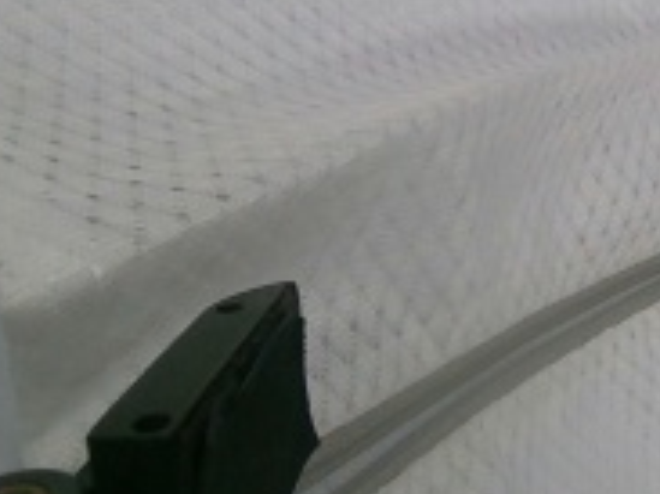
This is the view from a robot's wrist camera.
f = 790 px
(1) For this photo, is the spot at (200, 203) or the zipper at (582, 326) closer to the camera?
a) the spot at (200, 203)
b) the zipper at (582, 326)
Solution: a) the spot at (200, 203)
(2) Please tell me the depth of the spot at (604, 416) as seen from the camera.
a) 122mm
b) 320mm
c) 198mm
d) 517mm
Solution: c) 198mm
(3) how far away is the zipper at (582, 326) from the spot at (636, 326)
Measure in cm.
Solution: 1.9cm
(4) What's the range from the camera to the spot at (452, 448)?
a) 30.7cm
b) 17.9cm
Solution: b) 17.9cm
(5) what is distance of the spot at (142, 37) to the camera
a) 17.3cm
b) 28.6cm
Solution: a) 17.3cm
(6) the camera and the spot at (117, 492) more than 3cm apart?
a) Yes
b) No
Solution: a) Yes
